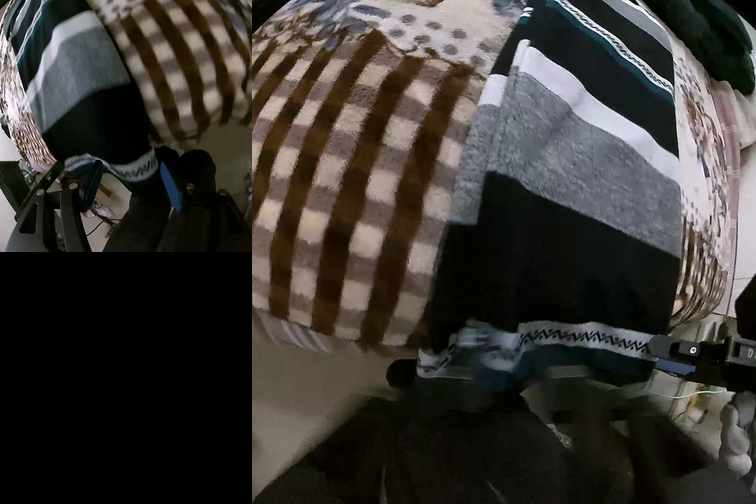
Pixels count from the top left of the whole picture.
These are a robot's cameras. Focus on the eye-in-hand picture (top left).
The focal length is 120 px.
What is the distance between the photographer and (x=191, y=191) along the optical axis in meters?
0.062

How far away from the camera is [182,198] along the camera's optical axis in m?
0.060

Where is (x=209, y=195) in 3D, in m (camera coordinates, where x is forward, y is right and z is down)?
(0.056, 0.056, 0.047)

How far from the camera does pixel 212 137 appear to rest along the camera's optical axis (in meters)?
0.381

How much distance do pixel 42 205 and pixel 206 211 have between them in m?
0.105

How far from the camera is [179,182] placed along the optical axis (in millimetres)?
73

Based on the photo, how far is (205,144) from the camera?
0.405m

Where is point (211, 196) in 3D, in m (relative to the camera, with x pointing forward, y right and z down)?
(0.054, 0.058, 0.047)

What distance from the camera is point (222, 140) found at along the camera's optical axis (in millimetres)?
371

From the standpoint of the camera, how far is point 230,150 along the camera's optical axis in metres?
0.359

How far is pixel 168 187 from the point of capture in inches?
3.29

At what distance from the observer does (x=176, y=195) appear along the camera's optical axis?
0.222 ft

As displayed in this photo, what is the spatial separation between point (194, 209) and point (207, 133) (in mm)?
438

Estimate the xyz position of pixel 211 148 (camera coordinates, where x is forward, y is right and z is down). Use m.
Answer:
(0.395, 0.355, 0.088)
